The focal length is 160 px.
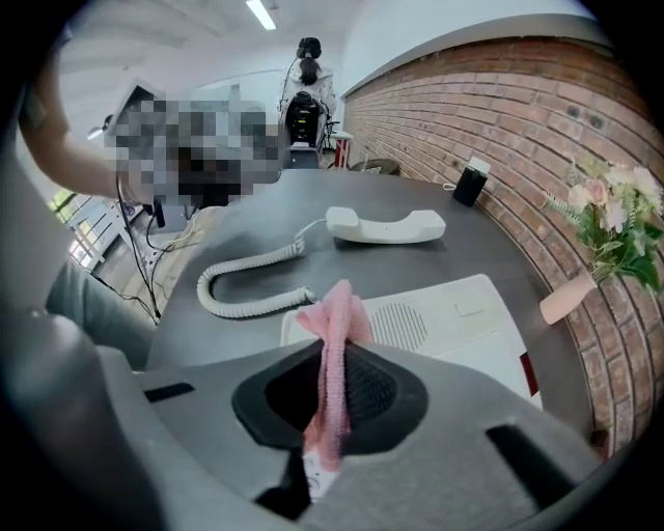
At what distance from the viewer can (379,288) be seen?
191 mm

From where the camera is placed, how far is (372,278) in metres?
0.202

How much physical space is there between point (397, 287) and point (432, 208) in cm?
29.6

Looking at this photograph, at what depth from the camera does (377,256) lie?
228 millimetres

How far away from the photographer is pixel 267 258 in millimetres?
196

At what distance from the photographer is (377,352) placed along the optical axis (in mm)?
80

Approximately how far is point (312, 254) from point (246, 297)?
10.4 cm

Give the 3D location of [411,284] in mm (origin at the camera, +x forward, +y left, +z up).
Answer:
(198, -105, -32)

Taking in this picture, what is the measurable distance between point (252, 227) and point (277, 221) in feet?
0.151

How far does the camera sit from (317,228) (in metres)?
0.262

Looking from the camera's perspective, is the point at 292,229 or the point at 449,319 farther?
the point at 292,229

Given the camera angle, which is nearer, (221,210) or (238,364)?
(238,364)

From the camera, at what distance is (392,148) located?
3.521 feet

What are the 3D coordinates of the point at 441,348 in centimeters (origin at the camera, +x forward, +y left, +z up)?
(9.5, -8.1, -6.7)

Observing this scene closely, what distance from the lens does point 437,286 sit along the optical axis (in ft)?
0.426

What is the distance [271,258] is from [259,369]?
156 millimetres

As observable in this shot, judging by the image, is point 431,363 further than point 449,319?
No
